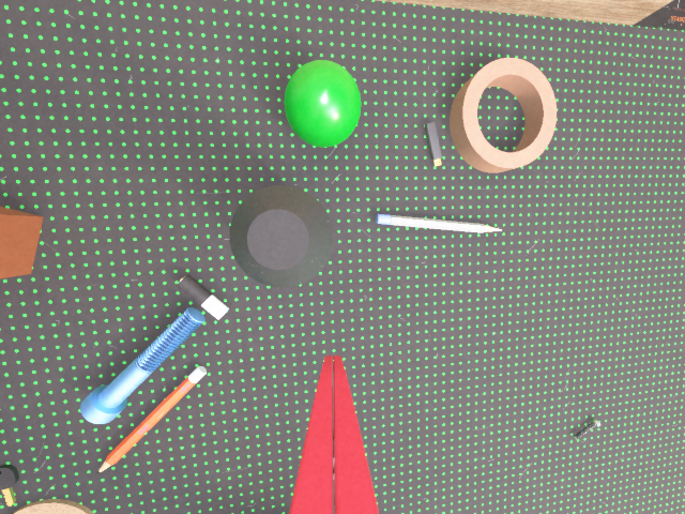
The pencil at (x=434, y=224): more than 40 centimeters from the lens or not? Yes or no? No
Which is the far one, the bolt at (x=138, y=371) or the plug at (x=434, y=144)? The plug
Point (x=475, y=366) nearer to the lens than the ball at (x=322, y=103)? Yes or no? No
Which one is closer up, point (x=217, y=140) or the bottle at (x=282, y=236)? The bottle at (x=282, y=236)
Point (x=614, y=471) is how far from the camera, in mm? 382 millimeters
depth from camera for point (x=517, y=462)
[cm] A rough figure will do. 35 centimeters
